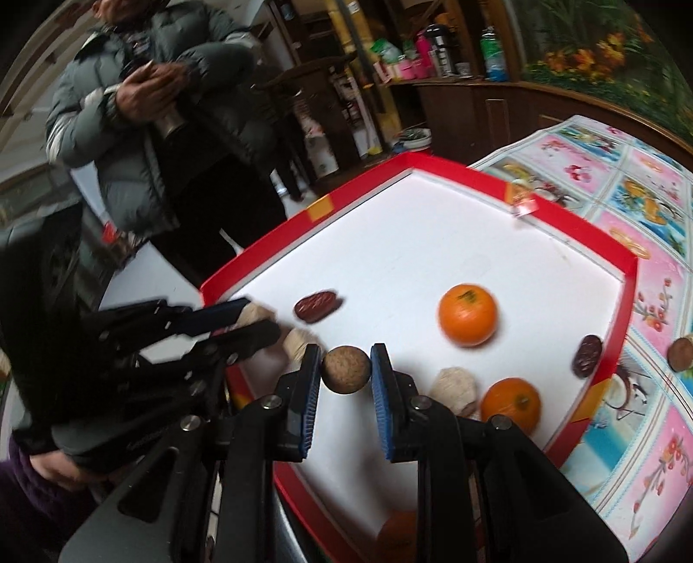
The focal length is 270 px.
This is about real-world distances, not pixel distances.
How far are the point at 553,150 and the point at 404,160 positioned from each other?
241 mm

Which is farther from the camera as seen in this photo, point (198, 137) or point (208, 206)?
point (208, 206)

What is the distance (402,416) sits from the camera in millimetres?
73

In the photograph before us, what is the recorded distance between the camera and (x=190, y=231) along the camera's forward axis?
1.869ft

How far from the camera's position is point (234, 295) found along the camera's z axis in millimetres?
233

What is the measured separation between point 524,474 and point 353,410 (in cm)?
10.3

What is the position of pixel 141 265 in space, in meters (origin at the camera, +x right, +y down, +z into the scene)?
(-2.216, -0.222, 2.305)

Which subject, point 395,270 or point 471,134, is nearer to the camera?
point 395,270

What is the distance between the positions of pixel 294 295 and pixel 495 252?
16.2 centimetres

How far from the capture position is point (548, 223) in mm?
170

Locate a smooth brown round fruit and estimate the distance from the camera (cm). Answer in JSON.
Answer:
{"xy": [347, 369], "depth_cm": 11.1}

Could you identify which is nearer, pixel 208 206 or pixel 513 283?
pixel 513 283

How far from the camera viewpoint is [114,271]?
2.547 m

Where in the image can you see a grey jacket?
(86,123)

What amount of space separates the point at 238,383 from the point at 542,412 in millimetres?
176

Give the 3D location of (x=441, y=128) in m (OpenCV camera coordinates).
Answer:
(0.588, -0.946, 1.328)

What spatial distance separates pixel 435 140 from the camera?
144.4 centimetres

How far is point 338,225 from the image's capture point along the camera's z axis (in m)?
0.254

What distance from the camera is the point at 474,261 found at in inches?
7.07
